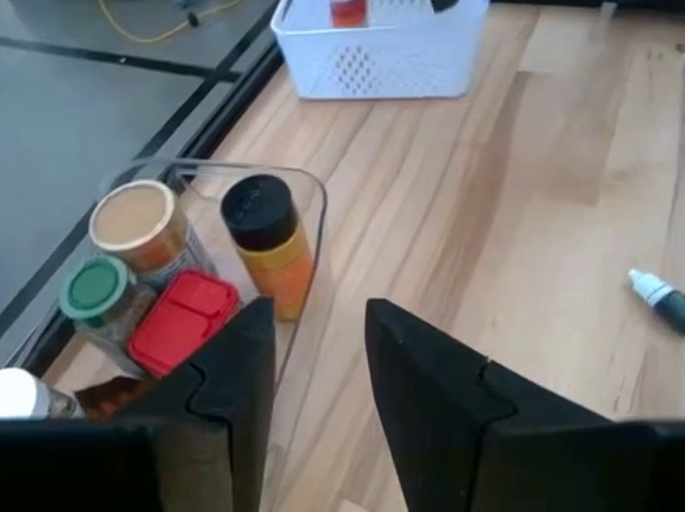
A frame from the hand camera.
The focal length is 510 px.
### If you had to point to where the flat red lid at x=184, y=323 is, would you point right or left of centre?
left

### To tow the green-lidded jar at x=97, y=289 farther from the black lid at x=266, y=241, which way should the robot drag it, right or left?
left

### Turning the picture 90 degrees anticlockwise into portrait, which half would hold the flat red lid at x=184, y=323, the top or bottom?
bottom

### Suppose a light puff of air blows the tan-lidded jar at x=137, y=221 slightly toward the camera's left. Do the tan-lidded jar at x=137, y=221 and the black lid at x=266, y=241 end up further apart or closer together?
further apart

